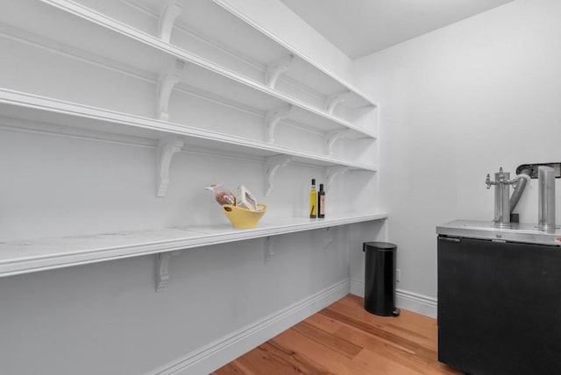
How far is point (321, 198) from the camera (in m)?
2.00
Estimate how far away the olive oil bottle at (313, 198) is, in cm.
198.4
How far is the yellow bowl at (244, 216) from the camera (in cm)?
135.8
